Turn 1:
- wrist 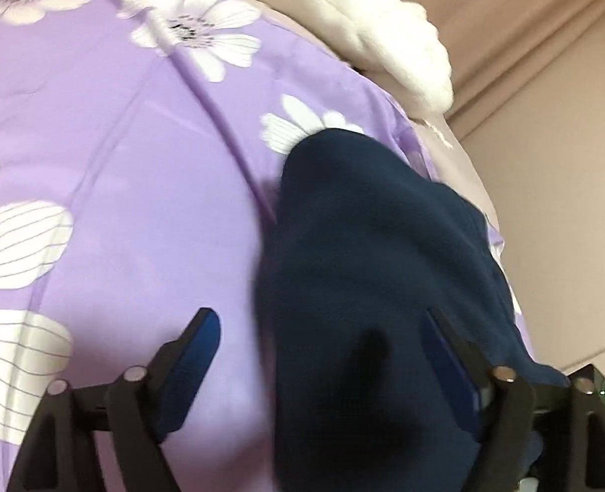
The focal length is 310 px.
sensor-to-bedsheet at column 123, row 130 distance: 19.8 cm
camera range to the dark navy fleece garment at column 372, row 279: 14.2 cm
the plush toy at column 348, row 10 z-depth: 38.9 cm
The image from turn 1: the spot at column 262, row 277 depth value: 21.4 cm
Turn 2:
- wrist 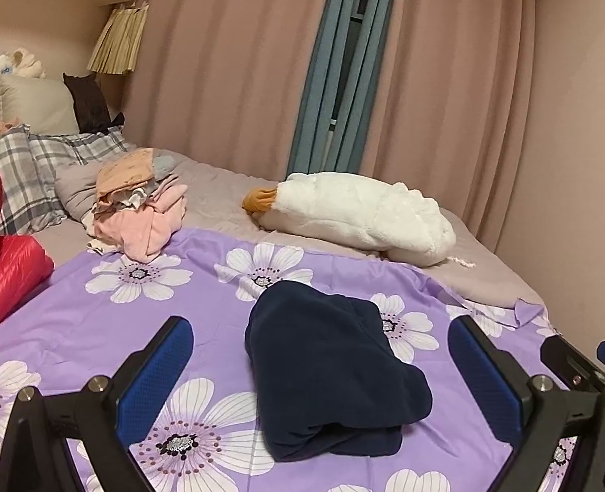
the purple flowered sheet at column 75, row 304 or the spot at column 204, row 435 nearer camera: the spot at column 204, row 435
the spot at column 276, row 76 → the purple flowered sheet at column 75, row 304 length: 131.3 cm
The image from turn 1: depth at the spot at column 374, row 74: 46.6 cm
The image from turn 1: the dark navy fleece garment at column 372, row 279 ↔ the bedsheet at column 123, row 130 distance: 21.2 cm
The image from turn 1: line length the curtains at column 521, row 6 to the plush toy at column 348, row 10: 114.4 cm
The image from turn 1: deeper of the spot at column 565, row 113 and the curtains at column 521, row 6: the spot at column 565, row 113
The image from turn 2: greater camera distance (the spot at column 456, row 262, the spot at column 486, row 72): the spot at column 486, row 72
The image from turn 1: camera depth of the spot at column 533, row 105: 106.1 cm
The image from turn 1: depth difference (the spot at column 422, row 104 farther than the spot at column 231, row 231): 26.5 cm
